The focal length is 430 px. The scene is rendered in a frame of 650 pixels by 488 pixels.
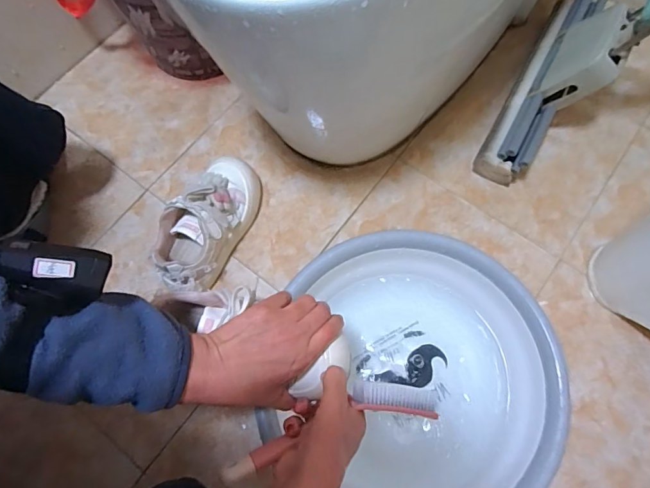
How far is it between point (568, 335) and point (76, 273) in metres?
0.613

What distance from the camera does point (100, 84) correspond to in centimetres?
79.3

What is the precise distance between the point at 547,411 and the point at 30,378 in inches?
19.12

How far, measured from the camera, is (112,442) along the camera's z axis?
1.931ft

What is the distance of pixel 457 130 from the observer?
724mm

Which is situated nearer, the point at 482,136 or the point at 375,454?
the point at 375,454

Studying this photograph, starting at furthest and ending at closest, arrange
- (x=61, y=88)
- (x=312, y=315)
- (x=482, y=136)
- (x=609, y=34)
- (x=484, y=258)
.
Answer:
(x=61, y=88), (x=482, y=136), (x=609, y=34), (x=484, y=258), (x=312, y=315)

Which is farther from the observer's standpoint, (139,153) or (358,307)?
(139,153)

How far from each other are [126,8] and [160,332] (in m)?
0.531

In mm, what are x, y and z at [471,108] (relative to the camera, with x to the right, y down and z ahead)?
(259, -238, 742)

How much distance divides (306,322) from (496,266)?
249 mm

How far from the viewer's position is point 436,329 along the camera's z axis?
1.971ft

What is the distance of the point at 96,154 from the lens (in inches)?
29.14

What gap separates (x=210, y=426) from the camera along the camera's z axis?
0.591 meters

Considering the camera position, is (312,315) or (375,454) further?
(375,454)

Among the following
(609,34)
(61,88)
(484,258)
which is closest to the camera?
(484,258)

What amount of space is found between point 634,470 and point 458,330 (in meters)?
0.276

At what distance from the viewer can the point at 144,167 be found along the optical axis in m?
0.729

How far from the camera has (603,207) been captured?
66.1 cm

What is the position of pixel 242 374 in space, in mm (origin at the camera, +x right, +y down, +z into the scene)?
(-73, 116, 380)

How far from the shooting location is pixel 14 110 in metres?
0.519

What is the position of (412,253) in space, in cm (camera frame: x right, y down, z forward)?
(11.3, 1.2, 54.6)

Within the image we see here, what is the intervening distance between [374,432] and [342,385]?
0.702ft
